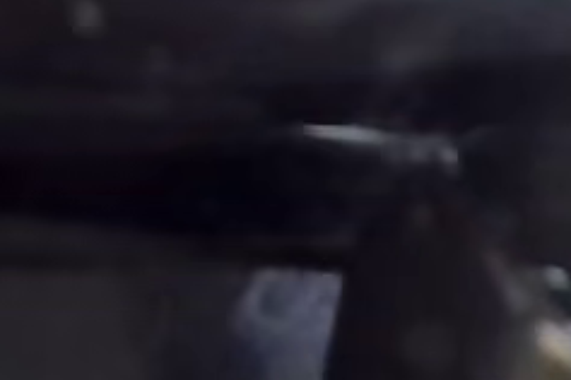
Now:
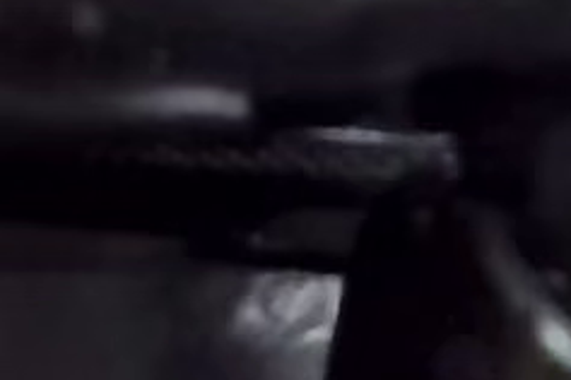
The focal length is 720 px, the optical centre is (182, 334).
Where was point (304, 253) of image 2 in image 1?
on the gripper
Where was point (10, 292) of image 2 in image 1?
moved
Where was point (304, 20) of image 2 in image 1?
on the gripper
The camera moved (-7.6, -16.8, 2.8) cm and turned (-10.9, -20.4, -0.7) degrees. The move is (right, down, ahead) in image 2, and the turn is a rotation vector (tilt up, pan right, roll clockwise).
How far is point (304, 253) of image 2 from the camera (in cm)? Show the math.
Same point in image 1: it moves with the camera, so can't triangulate
Depth by eye ≈ 7.0 cm
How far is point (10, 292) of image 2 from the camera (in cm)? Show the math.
Same point in image 1: it moved, so can't triangulate
Depth by eye ≈ 7.3 cm
